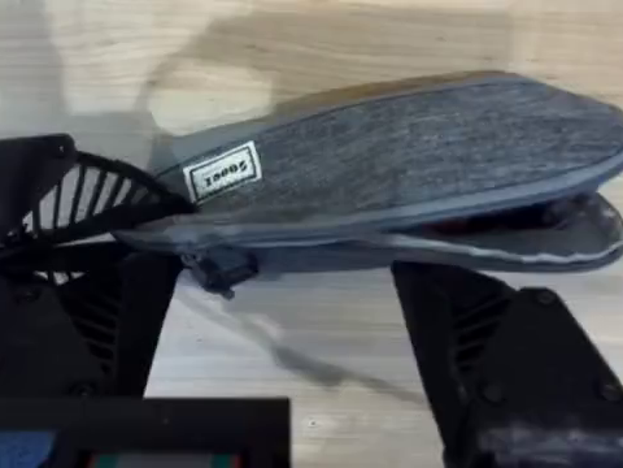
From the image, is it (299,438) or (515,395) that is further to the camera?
(299,438)

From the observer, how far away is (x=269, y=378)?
307 millimetres

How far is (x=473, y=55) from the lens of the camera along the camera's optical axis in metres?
0.254

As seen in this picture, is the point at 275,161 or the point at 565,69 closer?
the point at 275,161

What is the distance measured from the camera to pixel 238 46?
24.4cm

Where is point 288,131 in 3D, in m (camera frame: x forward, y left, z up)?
(0.223, 0.011, 0.048)

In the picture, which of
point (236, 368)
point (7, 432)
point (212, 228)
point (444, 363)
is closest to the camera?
point (7, 432)

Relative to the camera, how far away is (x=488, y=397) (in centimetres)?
10.8

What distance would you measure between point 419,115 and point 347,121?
0.106ft

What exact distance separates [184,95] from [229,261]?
10.7 cm

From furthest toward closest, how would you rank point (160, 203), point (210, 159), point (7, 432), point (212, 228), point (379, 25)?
point (379, 25), point (210, 159), point (160, 203), point (212, 228), point (7, 432)

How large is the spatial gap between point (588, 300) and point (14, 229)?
1.027 feet

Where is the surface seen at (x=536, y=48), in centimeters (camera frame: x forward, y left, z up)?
(25.6, -11.8, 9.8)

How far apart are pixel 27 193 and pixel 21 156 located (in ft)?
0.042

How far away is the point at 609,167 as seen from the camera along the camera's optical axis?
0.189 meters

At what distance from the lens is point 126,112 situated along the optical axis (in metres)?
0.250

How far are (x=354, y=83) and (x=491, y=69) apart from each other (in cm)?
7.3

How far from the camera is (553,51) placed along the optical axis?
0.843 feet

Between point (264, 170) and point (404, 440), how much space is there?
0.719 ft

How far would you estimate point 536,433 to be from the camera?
102mm

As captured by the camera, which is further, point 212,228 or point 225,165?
point 225,165

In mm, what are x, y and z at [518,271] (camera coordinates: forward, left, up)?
(213, -90, -16)

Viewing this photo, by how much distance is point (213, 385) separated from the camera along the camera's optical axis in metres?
0.306
